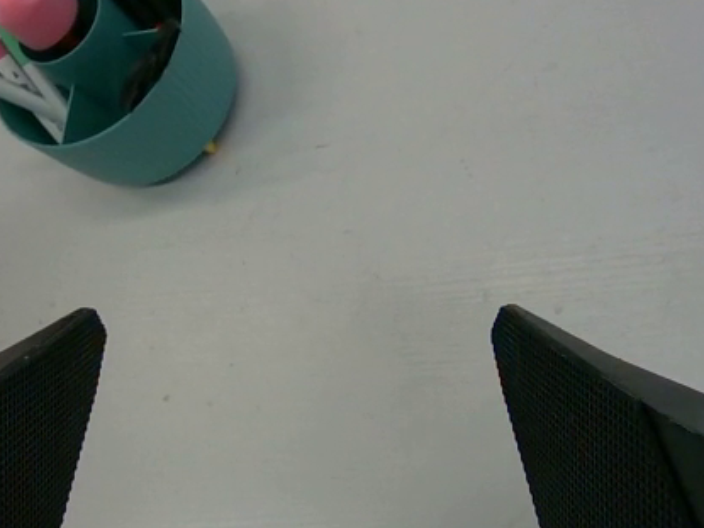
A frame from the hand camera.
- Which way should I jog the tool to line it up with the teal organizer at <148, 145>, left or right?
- Left.
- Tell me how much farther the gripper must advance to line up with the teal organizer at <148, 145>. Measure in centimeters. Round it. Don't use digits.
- Twenty-three centimetres.
